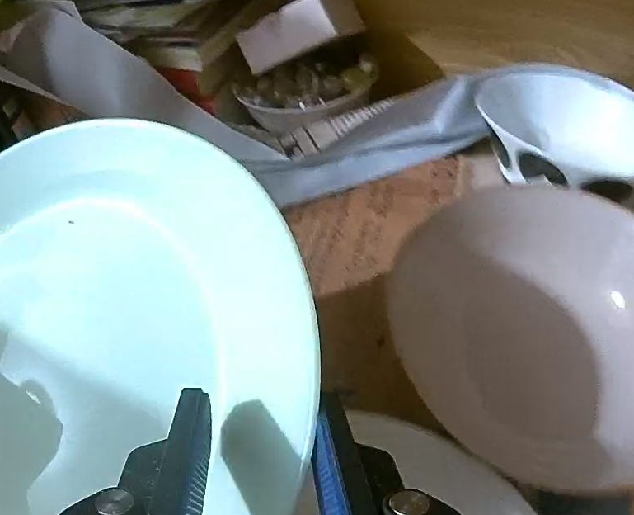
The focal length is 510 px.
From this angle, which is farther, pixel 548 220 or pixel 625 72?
pixel 625 72

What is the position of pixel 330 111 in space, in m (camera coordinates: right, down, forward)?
(0.010, -0.097, 0.333)

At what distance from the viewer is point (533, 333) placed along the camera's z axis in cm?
23.9

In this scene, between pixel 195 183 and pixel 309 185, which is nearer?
pixel 195 183

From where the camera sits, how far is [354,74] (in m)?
0.34

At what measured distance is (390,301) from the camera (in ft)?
0.63

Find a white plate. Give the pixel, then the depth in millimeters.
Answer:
[441,471], 169 millimeters

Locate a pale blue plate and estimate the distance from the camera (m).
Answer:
[103, 331], 0.147 m

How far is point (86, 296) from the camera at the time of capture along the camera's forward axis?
0.502 ft

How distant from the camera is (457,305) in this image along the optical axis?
0.755ft

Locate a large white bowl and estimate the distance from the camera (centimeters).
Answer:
(556, 339), 23.5 centimeters

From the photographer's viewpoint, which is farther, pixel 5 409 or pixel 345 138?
pixel 345 138

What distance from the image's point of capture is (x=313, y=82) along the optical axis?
1.094 feet

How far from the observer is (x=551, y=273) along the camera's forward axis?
9.37 inches

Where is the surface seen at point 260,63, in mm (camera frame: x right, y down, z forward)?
(-37, -137, 341)

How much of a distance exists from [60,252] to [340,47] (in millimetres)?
259

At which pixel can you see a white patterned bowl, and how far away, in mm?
(581,133), 320 mm

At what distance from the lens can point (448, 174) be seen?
321 millimetres

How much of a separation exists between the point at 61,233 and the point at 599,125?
33.9cm

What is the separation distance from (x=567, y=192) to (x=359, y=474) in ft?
0.66

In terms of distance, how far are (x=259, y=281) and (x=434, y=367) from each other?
10.1 centimetres
